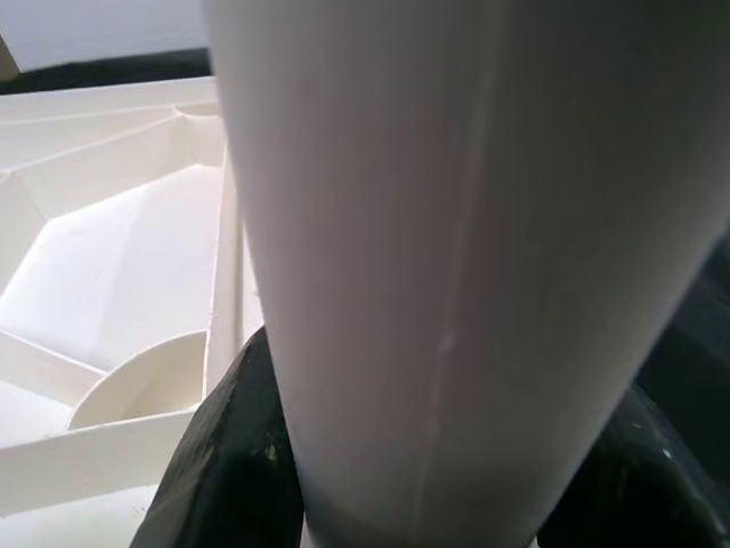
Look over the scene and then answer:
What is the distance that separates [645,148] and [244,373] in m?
0.055

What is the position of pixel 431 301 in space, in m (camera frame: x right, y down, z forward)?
(0.007, 0.003, 0.048)

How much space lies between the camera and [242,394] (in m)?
0.063

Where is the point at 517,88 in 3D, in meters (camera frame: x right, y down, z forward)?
(0.012, -0.015, 0.038)

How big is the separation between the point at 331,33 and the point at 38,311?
25.8 centimetres

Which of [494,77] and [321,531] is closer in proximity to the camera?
[494,77]

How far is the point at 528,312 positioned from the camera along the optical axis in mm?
48

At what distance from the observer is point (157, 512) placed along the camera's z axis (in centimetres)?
5.6

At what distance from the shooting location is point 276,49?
0.136 feet

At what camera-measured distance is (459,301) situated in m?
0.047

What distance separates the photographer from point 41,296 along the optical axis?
0.803 feet

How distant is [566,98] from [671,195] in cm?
1.5

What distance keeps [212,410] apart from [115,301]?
0.654ft

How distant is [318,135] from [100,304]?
23.1cm

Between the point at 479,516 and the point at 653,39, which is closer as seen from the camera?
the point at 653,39

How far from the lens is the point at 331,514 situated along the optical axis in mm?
62

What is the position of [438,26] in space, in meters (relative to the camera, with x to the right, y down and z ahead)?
(0.006, -0.019, 0.036)

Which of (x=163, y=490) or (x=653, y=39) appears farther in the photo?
(x=163, y=490)

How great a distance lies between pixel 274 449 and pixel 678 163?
5.4 centimetres

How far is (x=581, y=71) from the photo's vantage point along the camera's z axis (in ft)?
0.120

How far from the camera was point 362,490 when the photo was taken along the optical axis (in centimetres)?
5.6
